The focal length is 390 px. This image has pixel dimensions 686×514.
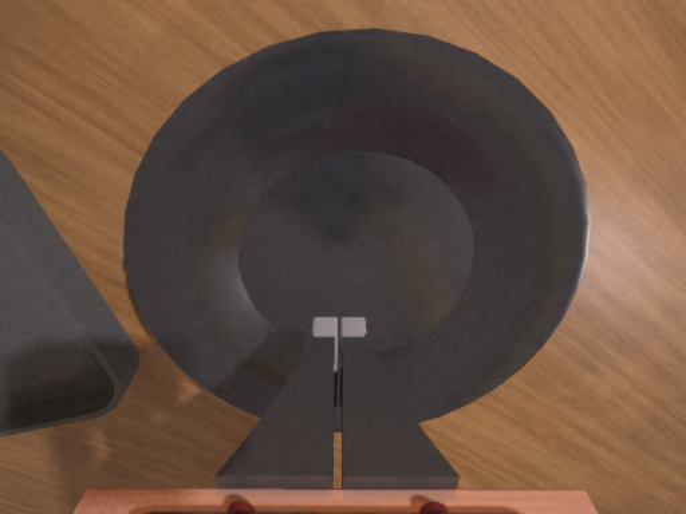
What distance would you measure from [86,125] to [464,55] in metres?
0.12

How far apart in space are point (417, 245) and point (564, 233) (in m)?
0.05

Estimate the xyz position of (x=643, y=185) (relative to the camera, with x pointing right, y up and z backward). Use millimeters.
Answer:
(113, 27, -148)

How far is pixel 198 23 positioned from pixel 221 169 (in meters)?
0.04

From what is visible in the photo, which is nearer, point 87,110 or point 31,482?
point 87,110

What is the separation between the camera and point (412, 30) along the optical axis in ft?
0.40

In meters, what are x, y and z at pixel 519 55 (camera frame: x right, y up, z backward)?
(0.056, 0.064, -0.125)

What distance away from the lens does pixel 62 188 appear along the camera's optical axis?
5.57 inches

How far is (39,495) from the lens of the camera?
0.23 metres

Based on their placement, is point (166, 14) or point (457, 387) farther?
point (457, 387)

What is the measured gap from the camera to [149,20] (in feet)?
0.38

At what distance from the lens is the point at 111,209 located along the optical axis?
0.480 feet

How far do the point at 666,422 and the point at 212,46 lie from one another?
0.29m

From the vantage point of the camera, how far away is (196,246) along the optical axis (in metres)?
0.14

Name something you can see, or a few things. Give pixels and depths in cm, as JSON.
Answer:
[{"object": "plate", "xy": [358, 218], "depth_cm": 14.7}]

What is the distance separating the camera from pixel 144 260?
0.14m

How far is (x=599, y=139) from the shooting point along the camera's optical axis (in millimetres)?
139

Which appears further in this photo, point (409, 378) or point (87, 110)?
point (409, 378)
